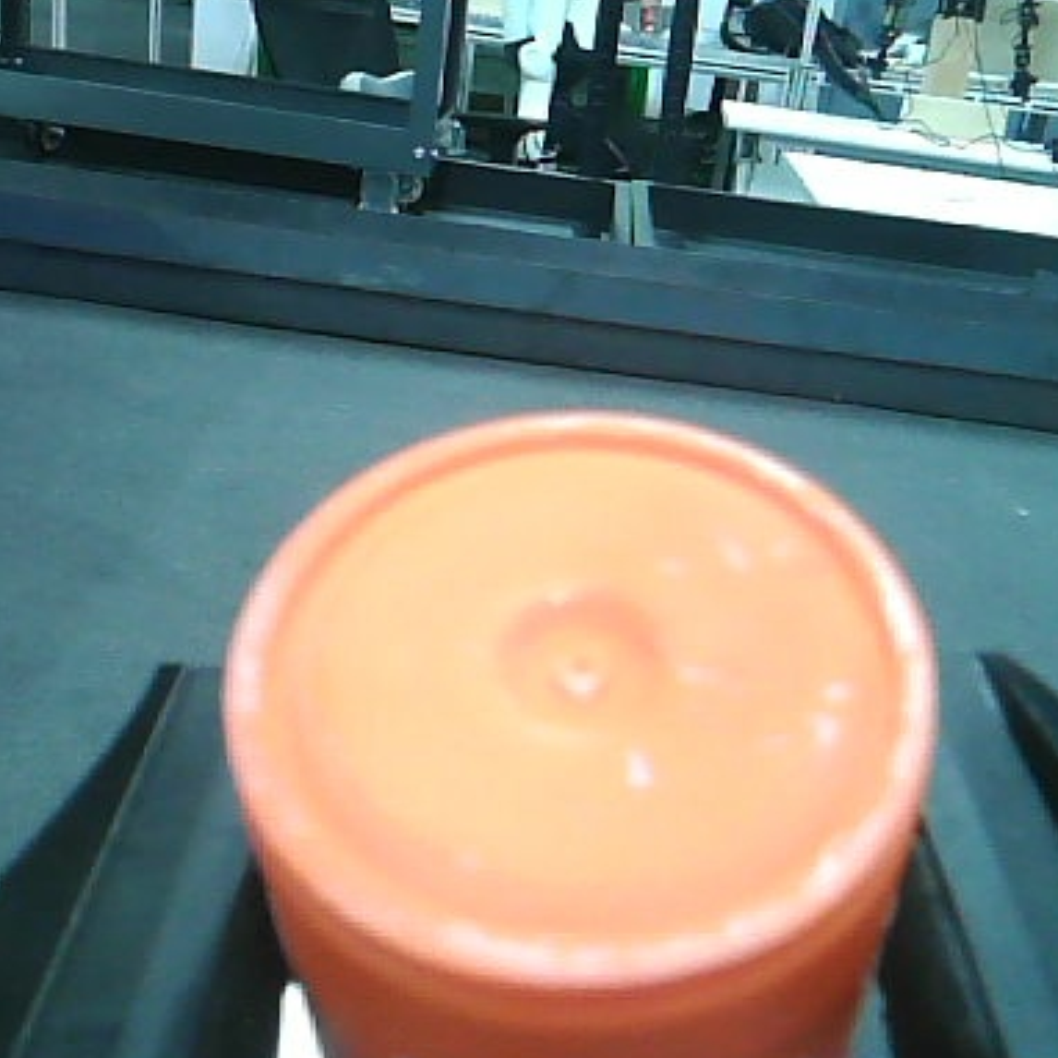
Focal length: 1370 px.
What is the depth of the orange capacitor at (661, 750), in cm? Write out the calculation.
True size ≈ 4.3 cm
Edges: (228, 750), (931, 750)
Apparent size = 931 - 228 = 703 px
Depth = focal length * true size / apparent size = 1370 * 4.3 / 703 = 8.4 cm
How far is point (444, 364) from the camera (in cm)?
105.0
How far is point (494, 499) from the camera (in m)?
0.099
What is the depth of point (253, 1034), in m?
0.086
